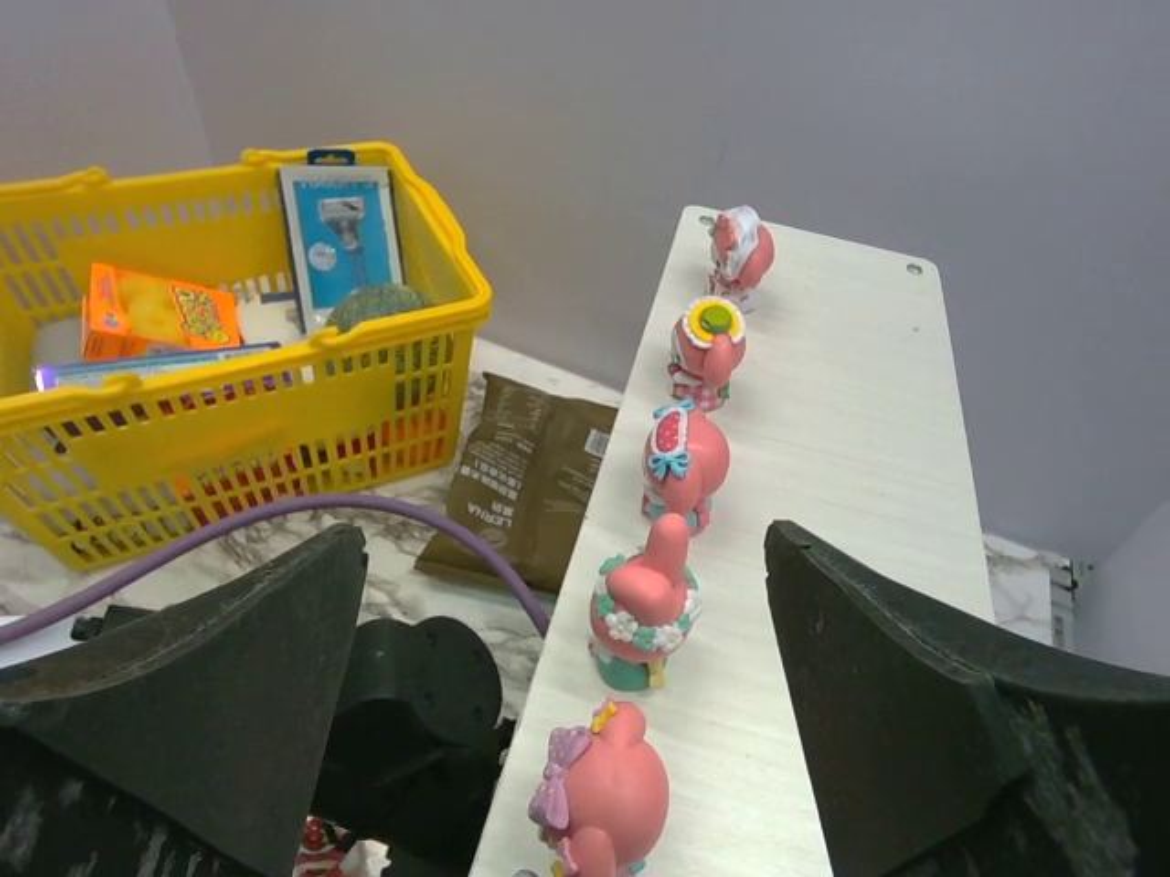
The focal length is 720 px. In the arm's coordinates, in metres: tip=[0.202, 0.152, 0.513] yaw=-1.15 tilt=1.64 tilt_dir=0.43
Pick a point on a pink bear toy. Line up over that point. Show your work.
Pink bear toy: pixel (598, 804)
Going straight down, the gripper lands at: (526, 792)
Gap right in the image ~ 0.019 m
Gap up in the image ~ -0.021 m
Image right, in the arm's axes = (cos(yaw), sin(yaw)) = (cos(-1.15), sin(-1.15)) = (0.408, -0.913)
Image up, in the arm's axes = (-sin(yaw), cos(yaw)) = (0.913, 0.408)
Move = gap right * image right + gap up * image up = 0.019 * (0.408, -0.913) + (-0.021) * (0.913, 0.408) = (-0.011, -0.026) m
Goal = tip + move = (0.202, 0.152) + (-0.011, -0.026) = (0.191, 0.126) m
Length of the move = sqrt((-0.011)**2 + (-0.026)**2) = 0.028 m
Lined up to begin with (within 0.02 m)? 0.028 >= 0.02, so no
